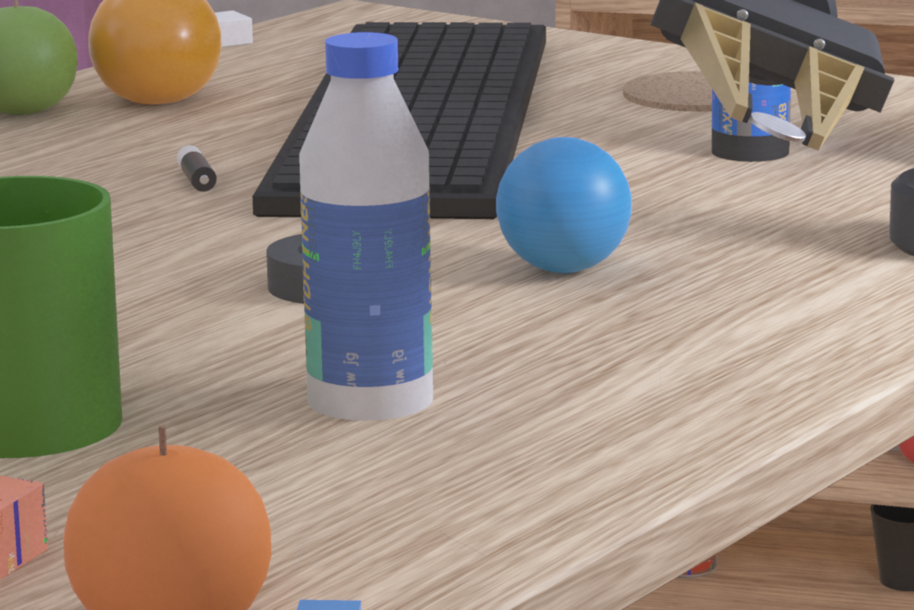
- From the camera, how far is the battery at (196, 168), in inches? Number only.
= 61.0
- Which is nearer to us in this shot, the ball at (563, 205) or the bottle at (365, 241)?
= bottle
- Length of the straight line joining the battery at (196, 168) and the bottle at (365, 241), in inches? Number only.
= 15.5
